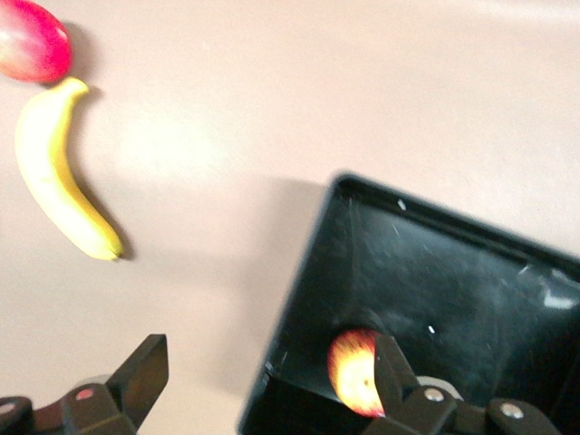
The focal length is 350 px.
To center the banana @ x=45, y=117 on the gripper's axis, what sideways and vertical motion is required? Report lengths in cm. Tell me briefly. It's 24.4 centimeters to the left and 15.2 centimeters up.
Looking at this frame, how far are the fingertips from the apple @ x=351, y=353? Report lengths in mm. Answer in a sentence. Distance from the claw tips to the apple @ x=351, y=353 is estimated at 182 millimeters.
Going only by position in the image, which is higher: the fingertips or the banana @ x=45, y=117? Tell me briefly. The banana @ x=45, y=117 is higher in the image.
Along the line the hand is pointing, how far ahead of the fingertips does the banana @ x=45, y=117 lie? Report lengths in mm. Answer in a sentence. The approach depth from the fingertips to the banana @ x=45, y=117 is about 207 millimeters.
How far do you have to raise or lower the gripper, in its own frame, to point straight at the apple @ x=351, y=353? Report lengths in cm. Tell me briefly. It's 7.4 centimeters down.
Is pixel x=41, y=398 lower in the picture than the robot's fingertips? Yes.
